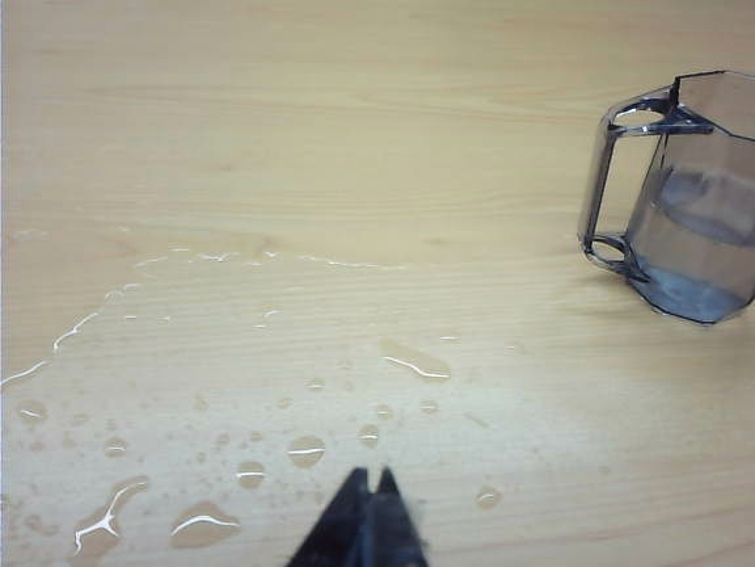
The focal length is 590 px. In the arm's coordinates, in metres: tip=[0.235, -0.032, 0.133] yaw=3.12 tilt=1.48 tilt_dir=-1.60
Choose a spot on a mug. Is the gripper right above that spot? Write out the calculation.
Mug: at (715, 193)
Where the gripper would land: below the picture
Gap right in the picture: about 0.130 m
Gap up in the picture: about 0.170 m
Picture right, in the arm's axes = (cos(yaw), sin(yaw)) = (cos(3.12), sin(3.12)) = (-1.000, 0.022)
Picture up, in the arm's axes = (-sin(yaw), cos(yaw)) = (-0.022, -1.000)
Move = gap right * picture right + gap up * picture up = 0.130 * (-1.000, 0.022) + 0.170 * (-0.022, -1.000) = (-0.134, -0.167) m
New position = tip + move = (0.235, -0.032) + (-0.134, -0.167) = (0.101, -0.199) m
Length of the move = sqrt((-0.134)^2 + (-0.167)^2) = 0.214 m
Lined up (within 0.02 m)? 0.214 >= 0.02, so no
